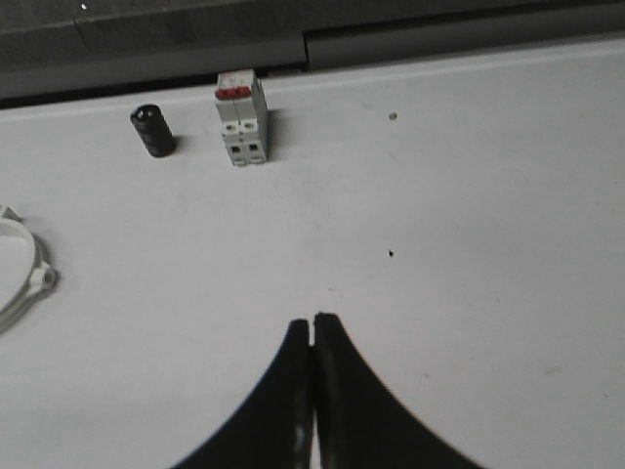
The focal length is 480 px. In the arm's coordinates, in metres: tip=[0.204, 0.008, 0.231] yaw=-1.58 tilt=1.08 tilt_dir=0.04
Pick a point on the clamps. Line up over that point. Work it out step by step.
Clamps: at (29, 270)
Going straight down, the gripper lands: below the picture
Offset right in the picture ≈ -0.264 m
Offset up in the picture ≈ 0.188 m
Picture right, in the arm's axes = (cos(yaw), sin(yaw)) = (cos(-1.58), sin(-1.58)) = (-0.009, -1.000)
Picture up, in the arm's axes = (-sin(yaw), cos(yaw)) = (1.000, -0.009)
Move = offset right * picture right + offset up * picture up = -0.264 * (-0.009, -1.000) + 0.188 * (1.000, -0.009) = (0.190, 0.262) m
New position = tip + move = (0.204, 0.008) + (0.190, 0.262) = (0.394, 0.270) m
Length of the move = sqrt(0.190^2 + 0.262^2) = 0.324 m
Lined up before moving (within 0.02 m)? 0.324 >= 0.02, so no
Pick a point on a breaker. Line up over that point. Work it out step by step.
Breaker: at (240, 118)
Going straight down, the gripper lands: below the picture
Offset right in the picture ≈ -0.087 m
Offset up in the picture ≈ 0.321 m
Picture right, in the arm's axes = (cos(yaw), sin(yaw)) = (cos(-1.58), sin(-1.58)) = (-0.009, -1.000)
Picture up, in the arm's axes = (-sin(yaw), cos(yaw)) = (1.000, -0.009)
Move = offset right * picture right + offset up * picture up = -0.087 * (-0.009, -1.000) + 0.321 * (1.000, -0.009) = (0.322, 0.084) m
New position = tip + move = (0.204, 0.008) + (0.322, 0.084) = (0.526, 0.092) m
Length of the move = sqrt(0.322^2 + 0.084^2) = 0.333 m
Lined up before moving (within 0.02 m)? 0.333 >= 0.02, so no
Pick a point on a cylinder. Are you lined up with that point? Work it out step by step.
Cylinder: at (154, 130)
Going straight down, the gripper lands: below the picture
Offset right in the picture ≈ -0.177 m
Offset up in the picture ≈ 0.332 m
Picture right, in the arm's axes = (cos(yaw), sin(yaw)) = (cos(-1.58), sin(-1.58)) = (-0.009, -1.000)
Picture up, in the arm's axes = (-sin(yaw), cos(yaw)) = (1.000, -0.009)
Move = offset right * picture right + offset up * picture up = -0.177 * (-0.009, -1.000) + 0.332 * (1.000, -0.009) = (0.334, 0.174) m
New position = tip + move = (0.204, 0.008) + (0.334, 0.174) = (0.538, 0.182) m
Length of the move = sqrt(0.334^2 + 0.174^2) = 0.377 m
Lined up (within 0.02 m)? 0.377 >= 0.02, so no
